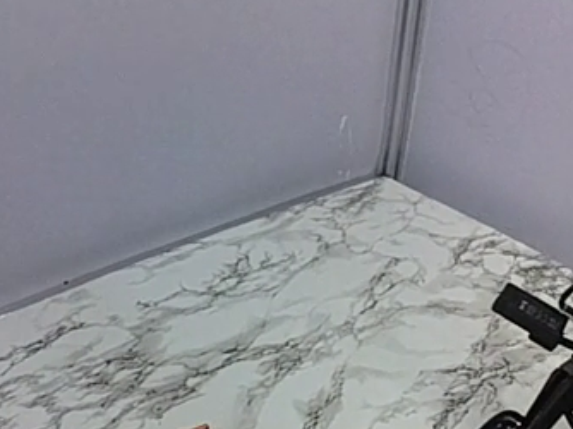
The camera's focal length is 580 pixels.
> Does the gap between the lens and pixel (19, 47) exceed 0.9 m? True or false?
False.
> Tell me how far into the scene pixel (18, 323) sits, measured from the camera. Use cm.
Close to 54.9 cm.
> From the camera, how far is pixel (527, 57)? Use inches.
It's 28.5 in away.
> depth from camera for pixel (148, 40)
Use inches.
23.6 in.
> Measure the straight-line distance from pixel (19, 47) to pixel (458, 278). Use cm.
~53.6 cm
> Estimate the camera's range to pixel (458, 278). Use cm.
Depth: 65.2 cm.
